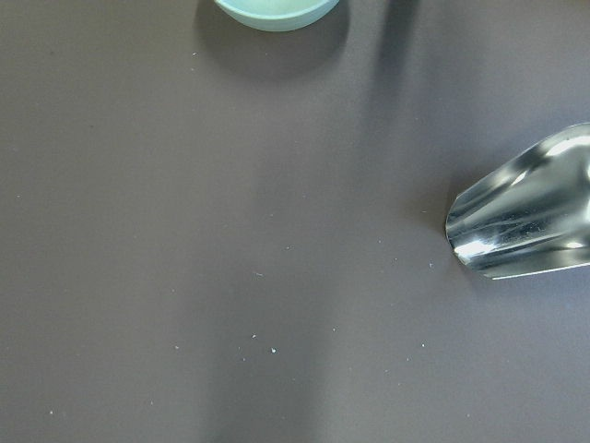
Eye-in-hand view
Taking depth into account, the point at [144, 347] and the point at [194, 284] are 7 cm apart.
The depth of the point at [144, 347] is 35 cm.
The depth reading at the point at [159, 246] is 36 cm.
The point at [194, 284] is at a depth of 35 cm.
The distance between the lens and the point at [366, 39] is 36 cm.
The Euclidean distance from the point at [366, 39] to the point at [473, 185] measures 15 cm.
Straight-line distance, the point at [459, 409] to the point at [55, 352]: 33 cm.
